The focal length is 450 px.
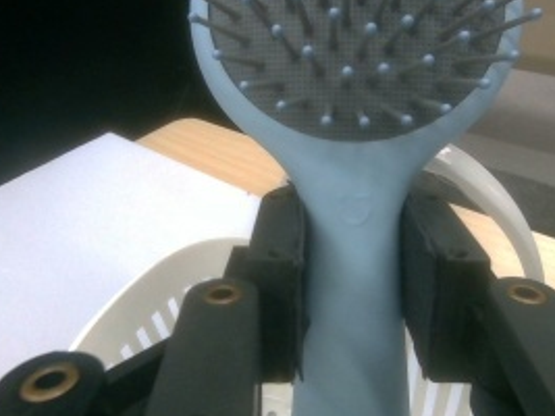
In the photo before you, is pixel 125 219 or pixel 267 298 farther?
pixel 125 219

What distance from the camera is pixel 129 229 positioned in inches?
14.15

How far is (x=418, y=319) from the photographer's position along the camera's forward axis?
83 mm

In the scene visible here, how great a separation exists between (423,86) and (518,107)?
6.952 feet

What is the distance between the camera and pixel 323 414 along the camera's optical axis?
0.315ft

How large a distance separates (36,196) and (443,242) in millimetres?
408

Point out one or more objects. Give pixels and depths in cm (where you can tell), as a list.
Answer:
- light blue hairbrush (358, 75): 8.3 cm
- white slotted basket (150, 306): 17.7 cm
- white handle (493, 192)

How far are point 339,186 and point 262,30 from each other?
0.108 ft

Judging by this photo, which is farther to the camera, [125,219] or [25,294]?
[125,219]

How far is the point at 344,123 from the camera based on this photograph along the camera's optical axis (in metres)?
0.09

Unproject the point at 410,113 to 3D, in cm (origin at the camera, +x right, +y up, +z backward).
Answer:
(2.5, 1.8, -8.4)

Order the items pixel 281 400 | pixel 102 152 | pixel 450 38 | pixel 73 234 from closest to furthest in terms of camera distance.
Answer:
1. pixel 450 38
2. pixel 281 400
3. pixel 73 234
4. pixel 102 152

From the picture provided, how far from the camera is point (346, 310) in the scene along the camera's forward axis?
9.1 cm

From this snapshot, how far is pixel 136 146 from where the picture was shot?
464 mm

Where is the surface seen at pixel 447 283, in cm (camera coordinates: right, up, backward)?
(2.8, -1.3, -7.4)

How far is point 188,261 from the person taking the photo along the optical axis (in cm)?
18.2

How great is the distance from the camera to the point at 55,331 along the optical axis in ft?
0.95
